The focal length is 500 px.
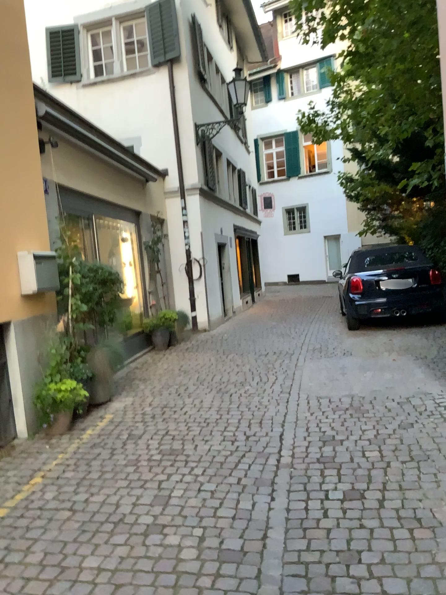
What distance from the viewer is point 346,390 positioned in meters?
4.87

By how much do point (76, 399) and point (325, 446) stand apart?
2.15 m

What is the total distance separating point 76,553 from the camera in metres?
2.42

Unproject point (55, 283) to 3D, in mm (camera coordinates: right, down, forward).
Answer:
(-1533, -68, 4582)

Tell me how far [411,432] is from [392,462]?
0.55 metres

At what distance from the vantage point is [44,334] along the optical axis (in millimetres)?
4395

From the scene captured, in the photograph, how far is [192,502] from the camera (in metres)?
2.84

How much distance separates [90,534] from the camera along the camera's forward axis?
2578 millimetres

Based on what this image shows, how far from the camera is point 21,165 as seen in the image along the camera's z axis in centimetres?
433

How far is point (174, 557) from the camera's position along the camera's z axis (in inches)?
91.1

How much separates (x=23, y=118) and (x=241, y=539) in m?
3.82

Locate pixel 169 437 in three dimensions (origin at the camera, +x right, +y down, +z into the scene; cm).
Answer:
(-42, 117, 398)

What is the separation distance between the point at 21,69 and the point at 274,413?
3.78 m

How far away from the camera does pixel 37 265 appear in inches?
172

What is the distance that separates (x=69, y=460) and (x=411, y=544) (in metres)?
2.40

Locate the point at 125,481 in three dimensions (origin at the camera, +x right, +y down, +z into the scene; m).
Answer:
(-0.62, 1.22, 3.19)

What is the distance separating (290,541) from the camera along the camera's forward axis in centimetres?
238
